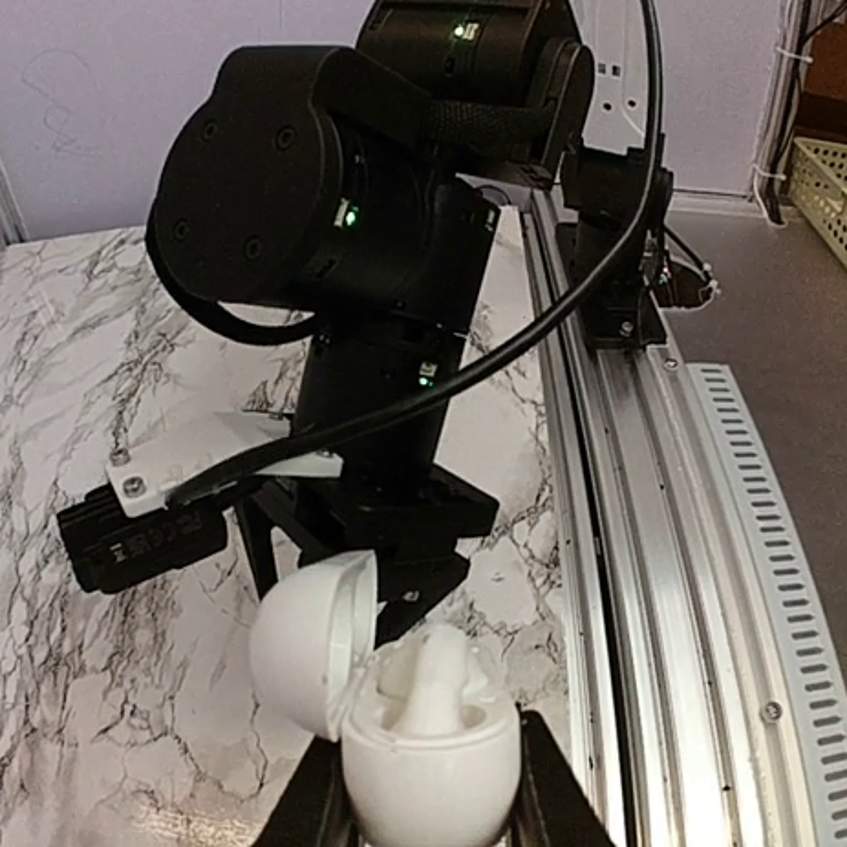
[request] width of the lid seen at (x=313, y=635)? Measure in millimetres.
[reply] 17mm
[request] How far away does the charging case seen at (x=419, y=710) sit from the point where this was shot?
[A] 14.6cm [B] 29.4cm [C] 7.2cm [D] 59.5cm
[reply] [C] 7.2cm
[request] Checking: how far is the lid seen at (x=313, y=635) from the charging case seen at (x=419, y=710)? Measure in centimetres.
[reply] 1.7cm
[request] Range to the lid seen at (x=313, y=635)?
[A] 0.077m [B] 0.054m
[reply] [A] 0.077m
